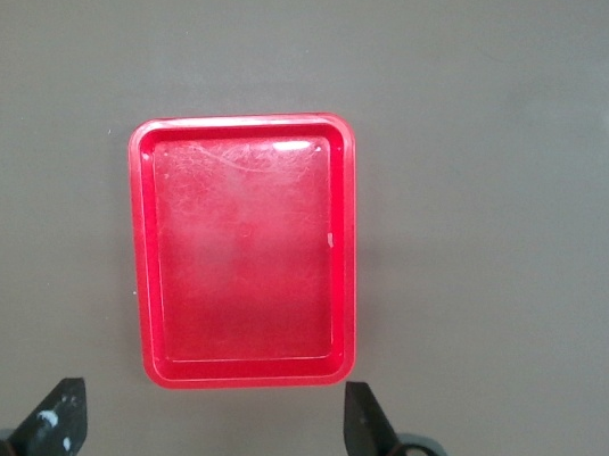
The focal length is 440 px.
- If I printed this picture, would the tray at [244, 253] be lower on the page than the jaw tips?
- no
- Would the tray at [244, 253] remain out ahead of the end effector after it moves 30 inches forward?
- no
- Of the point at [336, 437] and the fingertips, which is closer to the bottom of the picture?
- the point at [336, 437]
